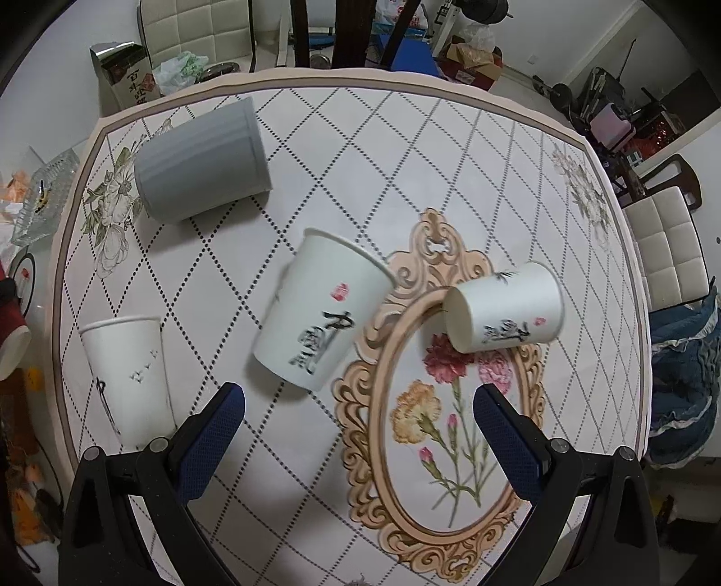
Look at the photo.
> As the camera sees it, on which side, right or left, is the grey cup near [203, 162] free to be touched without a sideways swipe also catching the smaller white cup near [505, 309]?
left
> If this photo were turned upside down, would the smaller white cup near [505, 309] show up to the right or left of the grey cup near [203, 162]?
left
